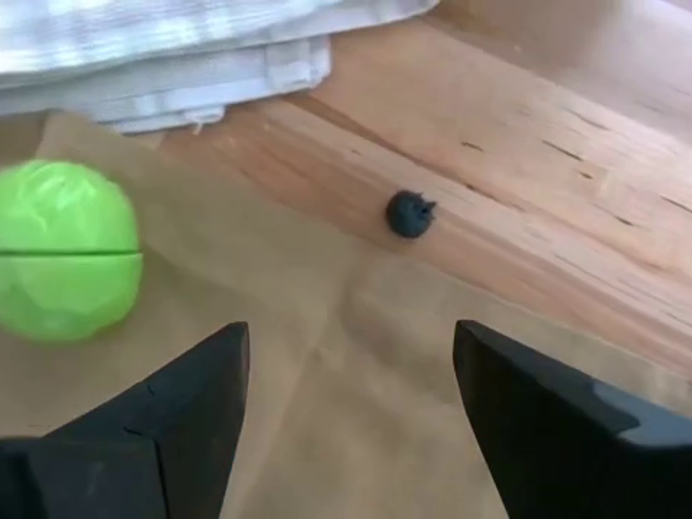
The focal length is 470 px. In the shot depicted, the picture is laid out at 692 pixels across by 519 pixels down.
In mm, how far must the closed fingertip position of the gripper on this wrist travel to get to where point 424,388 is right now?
53

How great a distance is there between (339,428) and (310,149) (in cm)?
9.3

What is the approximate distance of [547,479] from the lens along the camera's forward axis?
2.89 inches

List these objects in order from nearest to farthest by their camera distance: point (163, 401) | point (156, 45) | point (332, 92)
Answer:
1. point (163, 401)
2. point (156, 45)
3. point (332, 92)

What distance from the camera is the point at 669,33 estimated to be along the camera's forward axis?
170 mm

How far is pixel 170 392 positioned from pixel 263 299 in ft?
0.274

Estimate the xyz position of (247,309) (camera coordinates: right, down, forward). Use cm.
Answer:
(-3.2, 1.6, 15.1)

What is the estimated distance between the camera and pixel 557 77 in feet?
0.546

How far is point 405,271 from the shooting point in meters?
0.156

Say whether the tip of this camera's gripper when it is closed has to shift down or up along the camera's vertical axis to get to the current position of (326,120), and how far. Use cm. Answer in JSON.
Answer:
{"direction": "up", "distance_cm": 6.6}

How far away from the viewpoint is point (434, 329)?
0.154 m

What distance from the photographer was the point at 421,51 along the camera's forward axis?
16.5cm

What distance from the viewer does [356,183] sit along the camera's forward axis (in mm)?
159

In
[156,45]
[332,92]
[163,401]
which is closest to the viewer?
[163,401]

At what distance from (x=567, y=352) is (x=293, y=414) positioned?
0.297 ft

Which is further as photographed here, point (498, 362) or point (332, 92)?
point (332, 92)

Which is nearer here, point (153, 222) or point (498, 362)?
point (498, 362)

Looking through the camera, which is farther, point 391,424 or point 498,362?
point 391,424

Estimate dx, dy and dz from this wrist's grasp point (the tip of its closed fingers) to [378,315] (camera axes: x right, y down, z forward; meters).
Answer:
(0.008, 0.000, 0.044)

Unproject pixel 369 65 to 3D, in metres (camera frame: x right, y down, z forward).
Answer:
(0.008, -0.067, 0.163)

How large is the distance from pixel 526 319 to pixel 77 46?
0.166m

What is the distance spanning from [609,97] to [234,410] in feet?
0.526

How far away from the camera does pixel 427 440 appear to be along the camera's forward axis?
0.150 m

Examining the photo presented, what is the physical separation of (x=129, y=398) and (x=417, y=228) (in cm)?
10.5

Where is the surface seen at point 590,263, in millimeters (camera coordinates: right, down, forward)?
(80, 1, 160)

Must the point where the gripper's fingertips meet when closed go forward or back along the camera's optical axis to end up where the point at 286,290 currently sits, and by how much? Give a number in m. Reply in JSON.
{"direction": "forward", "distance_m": 0.043}

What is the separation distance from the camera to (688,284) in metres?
0.161
